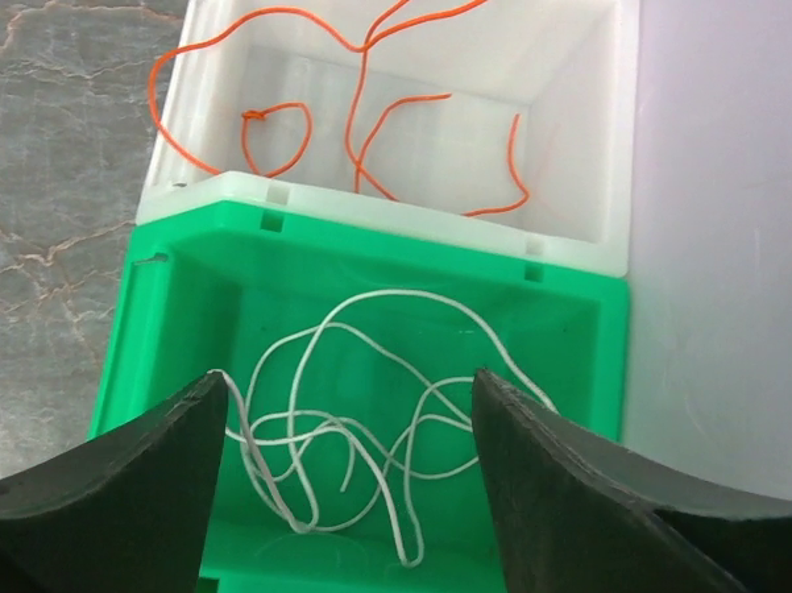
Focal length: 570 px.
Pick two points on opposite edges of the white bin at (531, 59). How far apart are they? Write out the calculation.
Actual size ≈ 18.1 cm
Edge pixels: (164, 107), (631, 138)
Size in pixels = sqrt((631 - 164)^2 + (138 - 107)^2) = 468 px
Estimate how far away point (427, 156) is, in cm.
28.1
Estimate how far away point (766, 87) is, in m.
0.150
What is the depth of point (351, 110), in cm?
27.7
